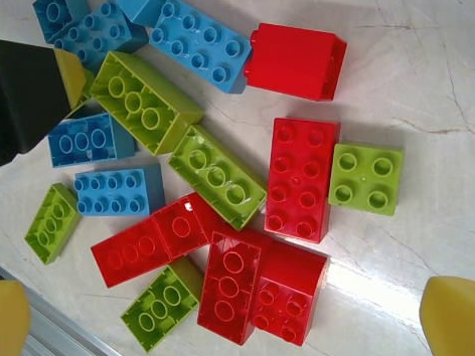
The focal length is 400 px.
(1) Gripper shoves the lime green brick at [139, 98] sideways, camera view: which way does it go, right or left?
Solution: Left
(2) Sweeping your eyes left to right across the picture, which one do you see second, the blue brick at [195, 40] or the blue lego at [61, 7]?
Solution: The blue brick
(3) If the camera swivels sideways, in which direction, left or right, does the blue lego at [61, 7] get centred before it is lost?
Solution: Left
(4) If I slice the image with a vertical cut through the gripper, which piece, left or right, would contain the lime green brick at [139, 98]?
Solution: Left
